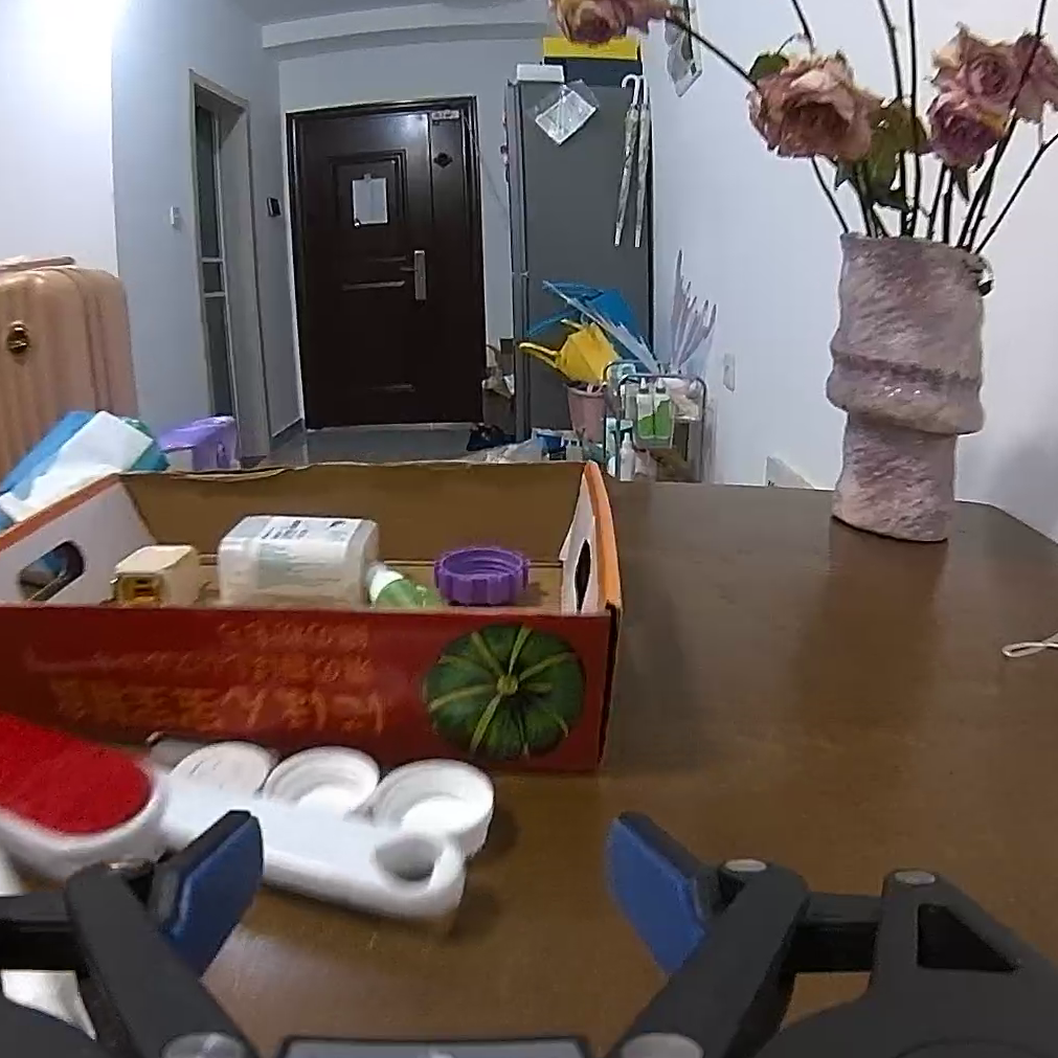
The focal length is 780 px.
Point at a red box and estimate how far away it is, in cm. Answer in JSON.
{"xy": [268, 694], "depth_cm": 29.9}
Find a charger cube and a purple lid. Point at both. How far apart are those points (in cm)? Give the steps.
Charger cube: pixel (155, 576), depth ≈ 43.3 cm
Purple lid: pixel (485, 576), depth ≈ 43.5 cm
Difference in the image plane ≈ 19.1 cm
Depth difference = 43.5 − 43.3 = 0.2 cm
Straight-line distance = √(difference in the image plane² + depth difference²) = √(19.1² + 0.2²) = 19.1 cm
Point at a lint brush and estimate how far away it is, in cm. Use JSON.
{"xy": [38, 793], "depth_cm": 25.1}
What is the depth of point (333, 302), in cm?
454.7
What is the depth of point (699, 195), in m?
1.888
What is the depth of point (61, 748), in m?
0.276
